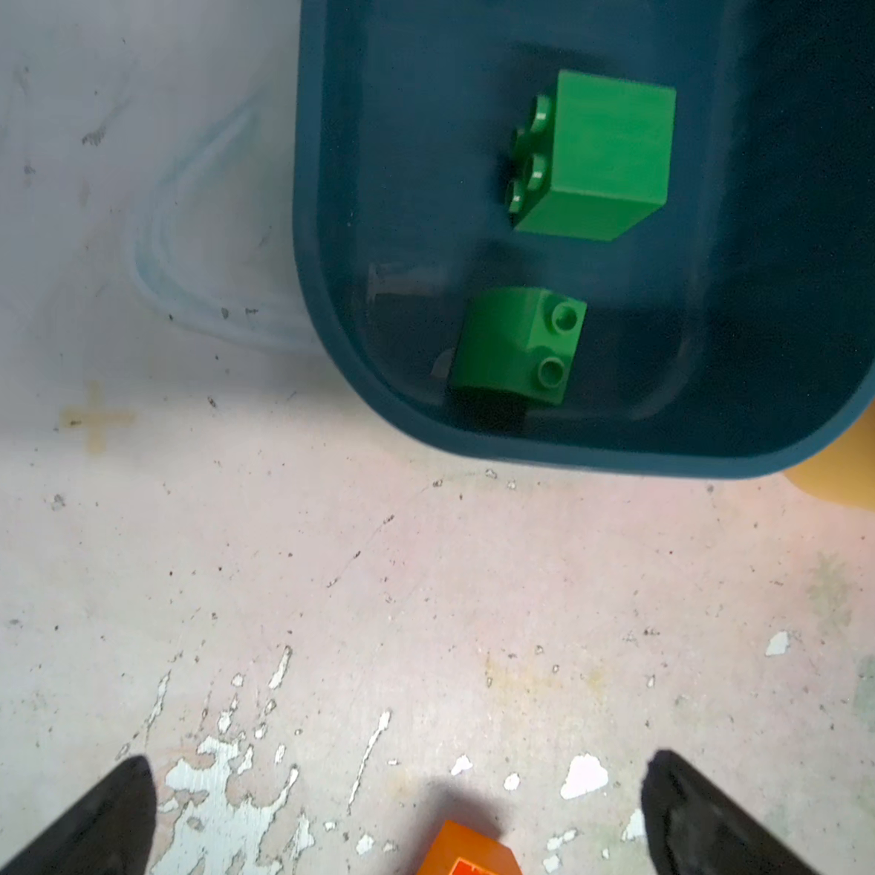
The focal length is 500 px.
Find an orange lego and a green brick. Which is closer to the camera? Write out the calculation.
Orange lego: pixel (467, 862), depth ≈ 18.8 cm
Green brick: pixel (596, 137), depth ≈ 15.0 cm
Compare the depths: 15.0 < 18.8
Closer to the camera: green brick
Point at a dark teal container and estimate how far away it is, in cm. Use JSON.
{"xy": [749, 298], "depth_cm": 17.6}
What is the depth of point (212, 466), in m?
0.178
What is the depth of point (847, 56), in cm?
15.0
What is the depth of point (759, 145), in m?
0.176
